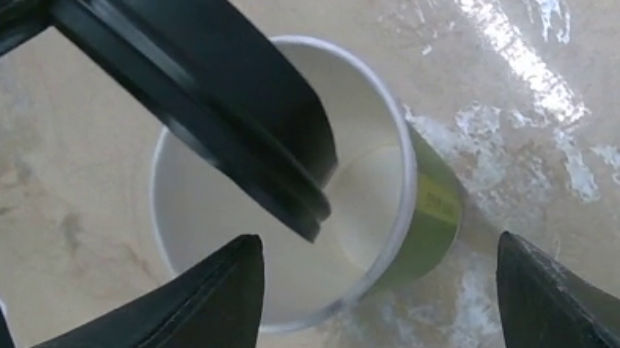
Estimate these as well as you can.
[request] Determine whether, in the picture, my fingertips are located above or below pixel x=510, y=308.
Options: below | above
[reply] above
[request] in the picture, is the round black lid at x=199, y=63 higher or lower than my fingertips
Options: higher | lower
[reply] higher
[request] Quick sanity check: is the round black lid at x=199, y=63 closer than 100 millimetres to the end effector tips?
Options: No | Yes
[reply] Yes
